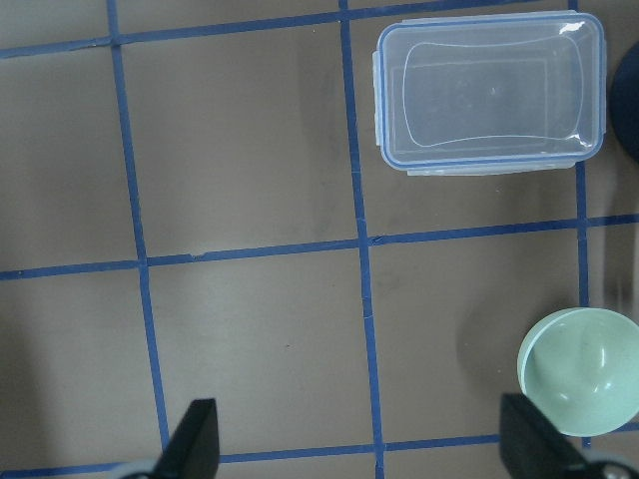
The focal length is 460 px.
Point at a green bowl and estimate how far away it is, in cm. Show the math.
Pixel: (577, 359)
Opposite edges: (578, 308), (578, 435)
Size in the image = 435 − 308 = 127 px
Actual size ≈ 13.1 cm
Depth = focal length × actual size ÷ size in the image = 460 × 13.1 ÷ 127 = 47.4 cm
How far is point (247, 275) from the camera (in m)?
0.513
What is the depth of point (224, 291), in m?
0.515
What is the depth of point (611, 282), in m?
0.506
